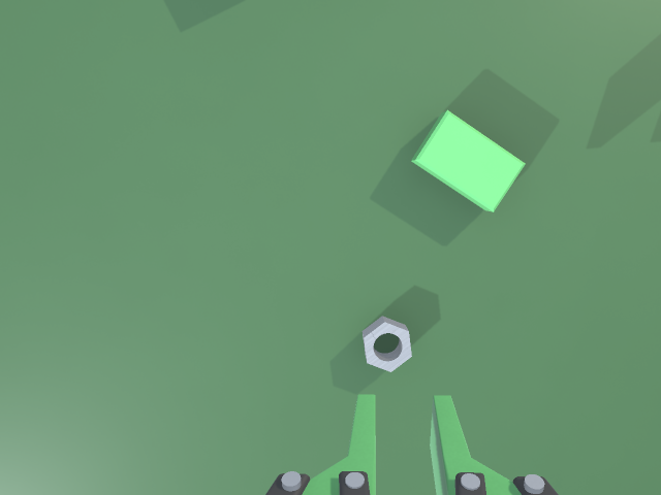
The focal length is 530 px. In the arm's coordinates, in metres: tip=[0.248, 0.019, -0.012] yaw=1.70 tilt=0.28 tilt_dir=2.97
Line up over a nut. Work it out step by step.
Nut: at (394, 356)
Going straight down, the gripper lands at: (380, 346)
Offset right in the image ≈ 0.006 m
Offset up in the image ≈ -0.003 m
Image right, in the arm's axes = (cos(yaw), sin(yaw)) = (cos(1.70), sin(1.70)) = (-0.129, 0.992)
Image up, in the arm's axes = (-sin(yaw), cos(yaw)) = (-0.992, -0.129)
Move = offset right × image right + offset up × image up = 0.006 × (-0.129, 0.992) + (-0.003) × (-0.992, -0.129) = (0.002, 0.006) m
New position = tip + move = (0.248, 0.019) + (0.002, 0.006) = (0.250, 0.025) m
Distance to move = √(0.002² + 0.006²) = 0.006 m
Lined up before the move (within 0.02 m)? 0.006 < 0.02, so yes
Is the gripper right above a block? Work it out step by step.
Block: at (468, 161)
Going straight down, the gripper lands at: (380, 346)
Offset right in the image ≈ 0.034 m
Offset up in the image ≈ 0.080 m
Image right, in the arm's axes = (cos(yaw), sin(yaw)) = (cos(1.70), sin(1.70)) = (-0.129, 0.992)
Image up, in the arm's axes = (-sin(yaw), cos(yaw)) = (-0.992, -0.129)
Move = offset right × image right + offset up × image up = 0.034 × (-0.129, 0.992) + 0.080 × (-0.992, -0.129) = (-0.084, 0.023) m
New position = tip + move = (0.248, 0.019) + (-0.084, 0.023) = (0.164, 0.042) m
Distance to move = √((-0.084)² + 0.023²) = 0.087 m
Lined up (within 0.02 m)? 0.087 ≥ 0.02, so no
